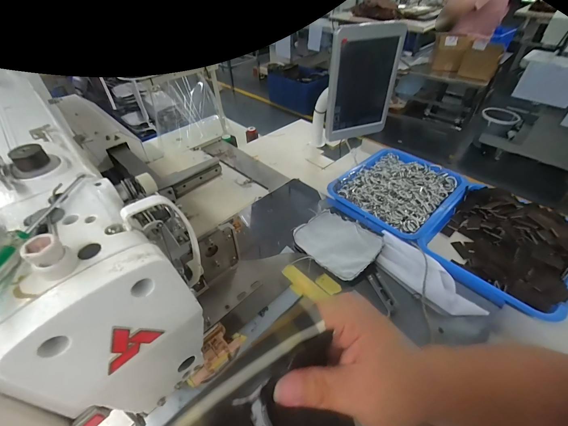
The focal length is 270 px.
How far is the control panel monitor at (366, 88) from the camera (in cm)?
55.6
